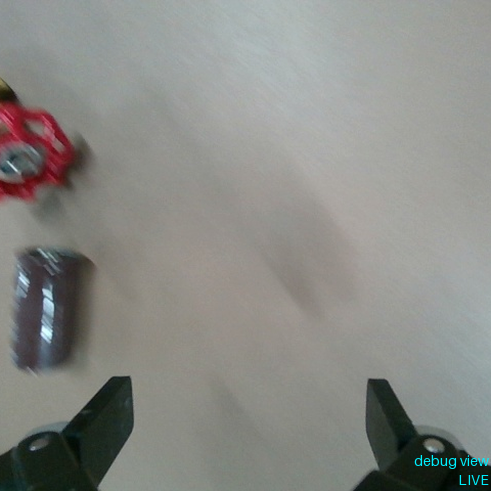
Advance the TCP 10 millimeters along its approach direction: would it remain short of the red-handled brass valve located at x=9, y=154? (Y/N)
Y.

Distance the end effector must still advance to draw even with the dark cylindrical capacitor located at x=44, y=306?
Only counting the approach direction, the dark cylindrical capacitor located at x=44, y=306 is forward of the fingertip plane by 42 millimeters.

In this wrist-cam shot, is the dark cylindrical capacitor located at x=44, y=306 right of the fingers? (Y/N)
N.

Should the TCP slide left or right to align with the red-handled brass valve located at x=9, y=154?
Relative to the gripper, the red-handled brass valve located at x=9, y=154 is on the left.

